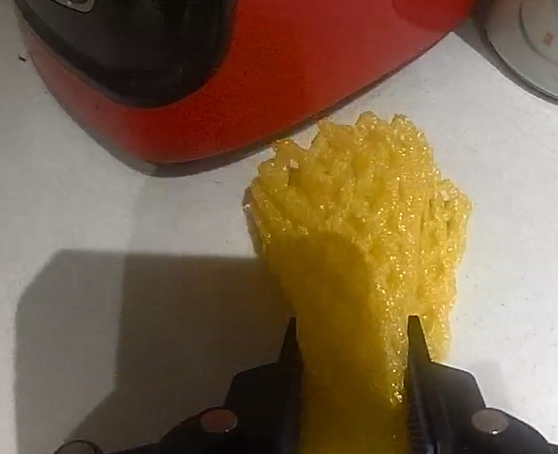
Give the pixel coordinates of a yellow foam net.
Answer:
(362,248)

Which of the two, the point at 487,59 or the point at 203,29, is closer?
the point at 203,29

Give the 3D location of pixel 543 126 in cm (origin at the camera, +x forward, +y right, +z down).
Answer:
(17.3, 11.0, -4.2)

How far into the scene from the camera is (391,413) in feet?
0.342

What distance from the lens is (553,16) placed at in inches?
5.87

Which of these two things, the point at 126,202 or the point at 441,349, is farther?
the point at 126,202

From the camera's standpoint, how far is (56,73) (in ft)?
0.517

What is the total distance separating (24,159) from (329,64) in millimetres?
128

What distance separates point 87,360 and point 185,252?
0.155 ft

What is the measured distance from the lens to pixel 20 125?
185 millimetres

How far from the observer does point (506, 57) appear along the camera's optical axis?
0.602ft

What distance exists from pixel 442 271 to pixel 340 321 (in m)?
0.036

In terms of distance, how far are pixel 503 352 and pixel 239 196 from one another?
100mm

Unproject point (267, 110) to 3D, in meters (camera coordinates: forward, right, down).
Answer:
(0.147, -0.004, -0.037)

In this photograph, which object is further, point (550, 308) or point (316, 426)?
point (550, 308)

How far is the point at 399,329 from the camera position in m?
0.114

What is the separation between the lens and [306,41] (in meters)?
0.135

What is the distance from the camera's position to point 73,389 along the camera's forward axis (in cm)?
12.9
